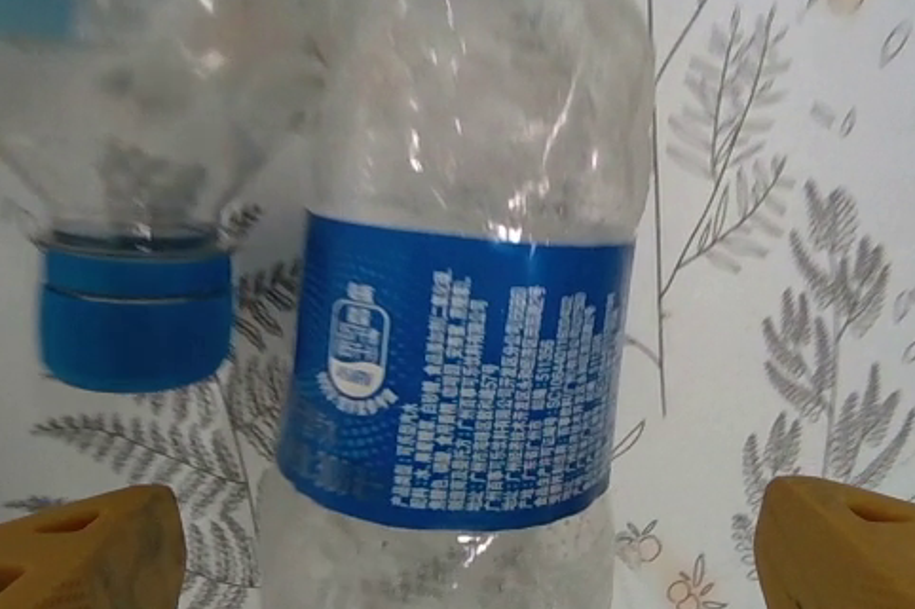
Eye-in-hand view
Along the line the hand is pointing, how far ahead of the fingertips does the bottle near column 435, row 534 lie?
approximately 0.3 in
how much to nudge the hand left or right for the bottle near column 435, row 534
0.2 in to the left
